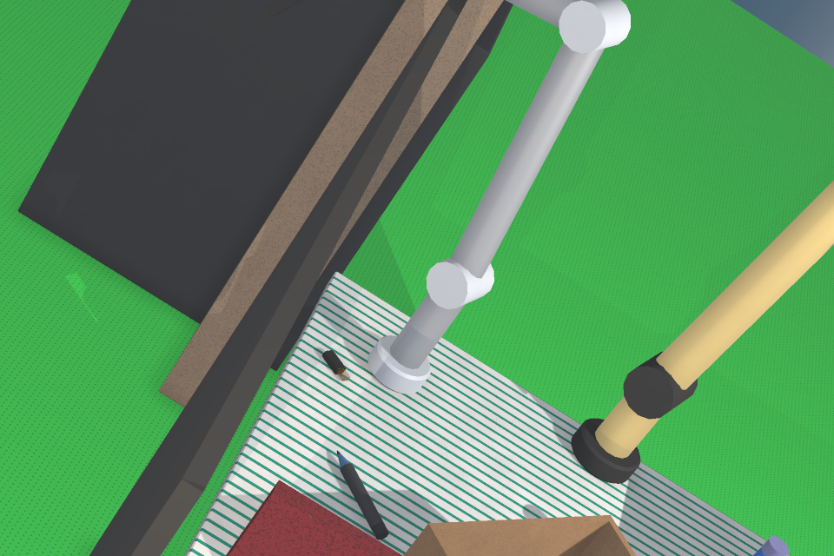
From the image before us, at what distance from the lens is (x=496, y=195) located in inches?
97.80

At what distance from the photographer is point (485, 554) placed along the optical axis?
2278 millimetres

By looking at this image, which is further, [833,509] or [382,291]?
[833,509]

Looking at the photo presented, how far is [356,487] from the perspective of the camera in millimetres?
2415

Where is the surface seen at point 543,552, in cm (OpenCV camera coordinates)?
(15.4, 33.4, 234.5)

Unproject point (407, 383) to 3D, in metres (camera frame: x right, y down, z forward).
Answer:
(-0.012, 0.144, 2.624)

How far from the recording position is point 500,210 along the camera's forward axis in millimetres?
2490

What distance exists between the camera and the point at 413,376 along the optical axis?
8.605 ft

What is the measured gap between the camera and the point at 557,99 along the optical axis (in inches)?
94.83

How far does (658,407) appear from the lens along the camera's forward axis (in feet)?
8.716

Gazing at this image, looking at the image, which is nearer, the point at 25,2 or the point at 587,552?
the point at 587,552

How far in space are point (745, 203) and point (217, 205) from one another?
7.419 feet

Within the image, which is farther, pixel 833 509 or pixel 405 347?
pixel 833 509

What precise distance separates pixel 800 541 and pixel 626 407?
1.699m

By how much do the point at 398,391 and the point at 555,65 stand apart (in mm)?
518

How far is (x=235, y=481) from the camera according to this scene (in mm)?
2328

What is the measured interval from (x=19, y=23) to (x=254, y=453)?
2.048 m

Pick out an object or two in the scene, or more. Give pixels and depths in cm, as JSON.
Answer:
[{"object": "marker", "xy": [362, 498], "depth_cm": 240.5}]
